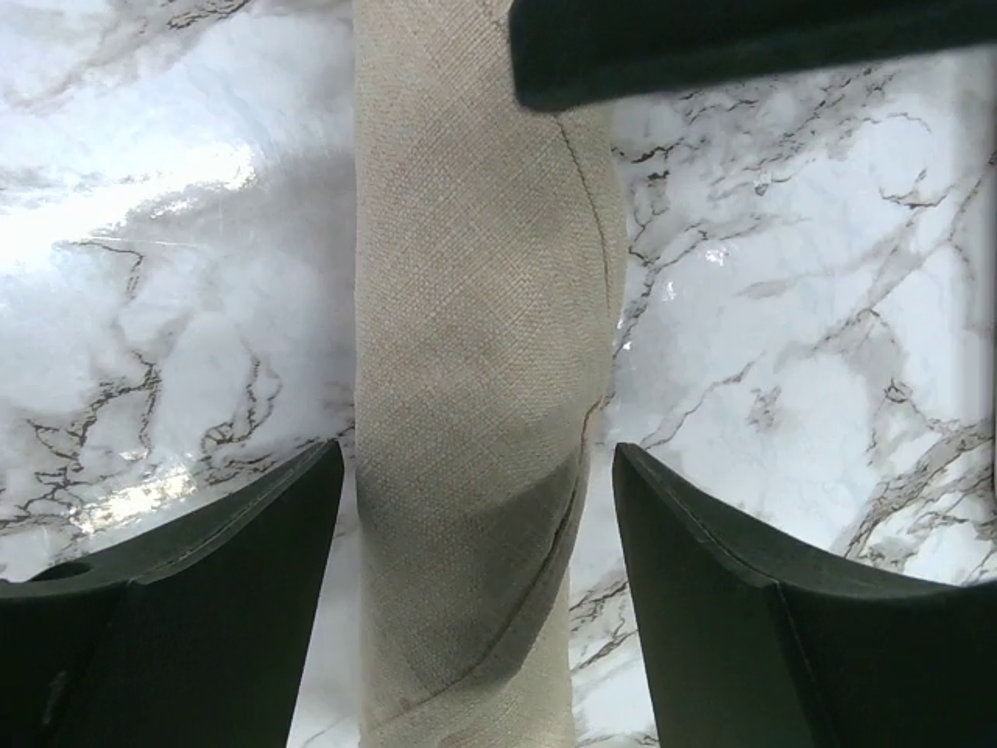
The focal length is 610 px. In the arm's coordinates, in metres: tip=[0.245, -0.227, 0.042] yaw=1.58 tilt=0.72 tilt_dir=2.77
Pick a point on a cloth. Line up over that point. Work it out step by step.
Cloth: pixel (493, 248)
Spot straight below the gripper: (476, 458)
Error right in the image ≈ -0.004 m
Error up in the image ≈ 0.050 m
Image right, in the arm's axes = (cos(yaw), sin(yaw)) = (cos(1.58), sin(1.58)) = (-0.009, 1.000)
Image up, in the arm's axes = (-sin(yaw), cos(yaw)) = (-1.000, -0.009)
Move = error right × image right + error up × image up = -0.004 × (-0.009, 1.000) + 0.050 × (-1.000, -0.009) = (-0.050, -0.004) m
Goal = tip + move = (0.245, -0.227) + (-0.050, -0.004) = (0.195, -0.231) m
Distance to move = √((-0.050)² + (-0.004)²) = 0.050 m
Lined up before the move (within 0.02 m)? 0.050 ≥ 0.02, so no
